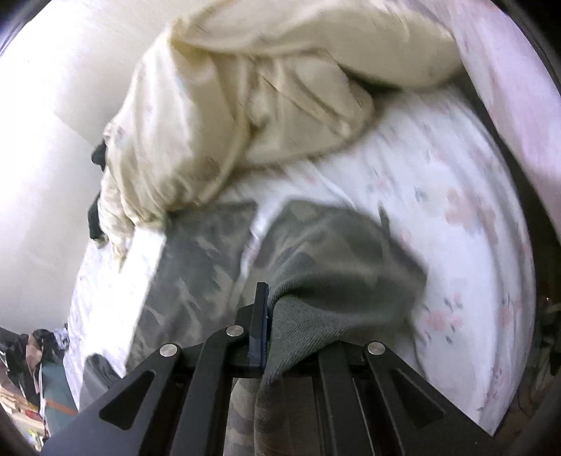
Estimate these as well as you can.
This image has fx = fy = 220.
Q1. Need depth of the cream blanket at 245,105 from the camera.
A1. 287 millimeters

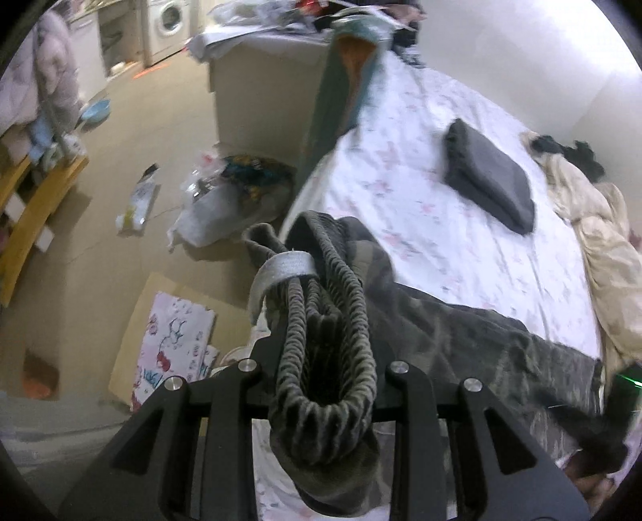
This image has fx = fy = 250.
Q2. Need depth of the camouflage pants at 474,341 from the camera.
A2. 269 millimeters

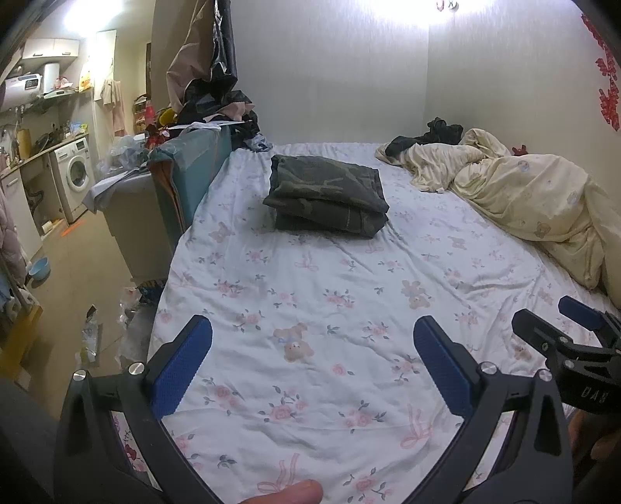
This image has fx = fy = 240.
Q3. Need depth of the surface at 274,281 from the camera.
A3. 415 millimeters

